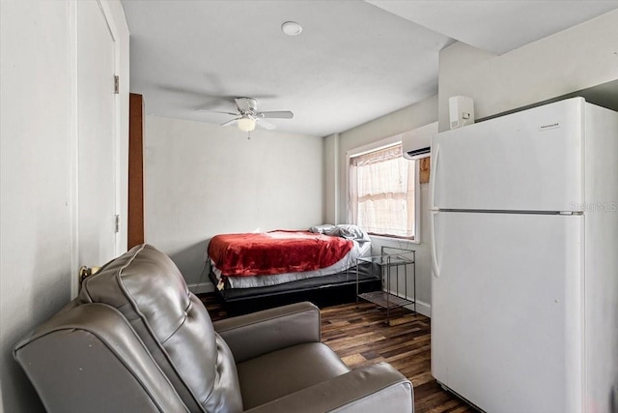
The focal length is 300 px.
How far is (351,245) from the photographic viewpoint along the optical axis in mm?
3809

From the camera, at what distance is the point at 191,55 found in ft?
7.87

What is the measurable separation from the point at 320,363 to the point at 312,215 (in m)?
3.89

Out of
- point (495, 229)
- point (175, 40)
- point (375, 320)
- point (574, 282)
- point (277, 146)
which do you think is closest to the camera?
point (574, 282)

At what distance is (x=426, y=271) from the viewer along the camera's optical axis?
3.29m

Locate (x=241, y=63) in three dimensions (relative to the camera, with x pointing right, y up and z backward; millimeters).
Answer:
(-571, 1215, -2527)

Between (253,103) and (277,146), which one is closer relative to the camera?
(253,103)

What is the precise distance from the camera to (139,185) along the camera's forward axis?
207 centimetres

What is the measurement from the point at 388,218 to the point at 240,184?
2.26 meters

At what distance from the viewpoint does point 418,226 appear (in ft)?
11.1

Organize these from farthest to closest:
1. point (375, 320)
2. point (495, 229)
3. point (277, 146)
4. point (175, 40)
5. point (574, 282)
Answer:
point (277, 146)
point (375, 320)
point (175, 40)
point (495, 229)
point (574, 282)

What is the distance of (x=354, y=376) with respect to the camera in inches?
37.3

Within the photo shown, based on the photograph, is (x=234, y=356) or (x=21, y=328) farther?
(x=234, y=356)

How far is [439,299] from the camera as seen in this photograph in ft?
6.29

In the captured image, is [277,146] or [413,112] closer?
[413,112]

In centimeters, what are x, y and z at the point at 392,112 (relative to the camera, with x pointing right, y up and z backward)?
(106, 119, -378)

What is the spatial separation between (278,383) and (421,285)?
8.54 feet

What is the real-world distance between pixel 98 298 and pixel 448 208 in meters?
1.79

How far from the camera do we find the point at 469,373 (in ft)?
5.65

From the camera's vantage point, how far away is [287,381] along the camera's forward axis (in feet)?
3.92

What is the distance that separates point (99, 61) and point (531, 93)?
7.63ft

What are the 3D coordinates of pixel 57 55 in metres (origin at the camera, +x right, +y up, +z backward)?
(-0.72, 0.43, -0.85)

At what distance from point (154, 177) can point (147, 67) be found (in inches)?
71.1
